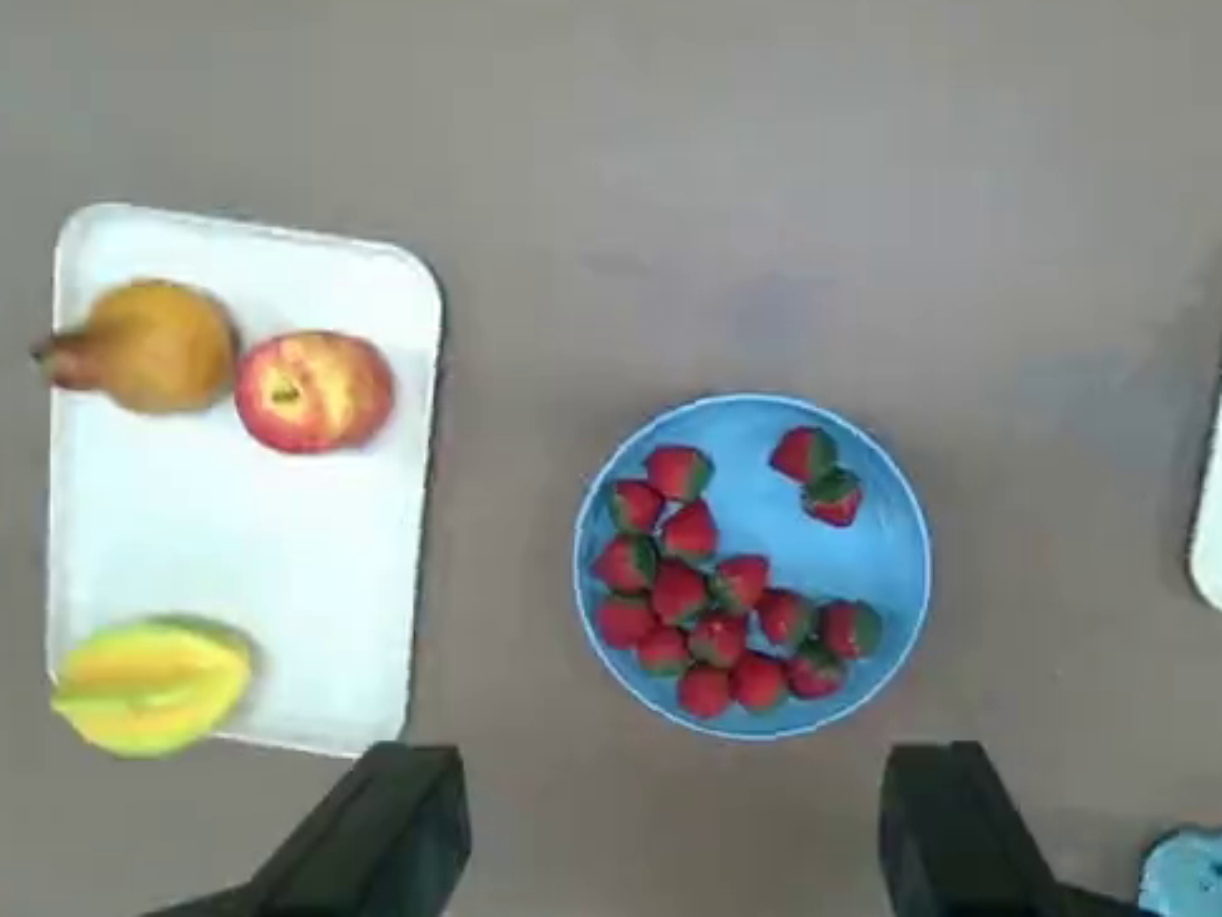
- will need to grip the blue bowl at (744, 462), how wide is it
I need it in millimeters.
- About 198 mm
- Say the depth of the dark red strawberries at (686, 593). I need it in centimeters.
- About 53.9 cm
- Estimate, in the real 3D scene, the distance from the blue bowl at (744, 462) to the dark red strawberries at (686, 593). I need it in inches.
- About 3.1 in
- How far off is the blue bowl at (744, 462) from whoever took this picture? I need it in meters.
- About 0.551 m
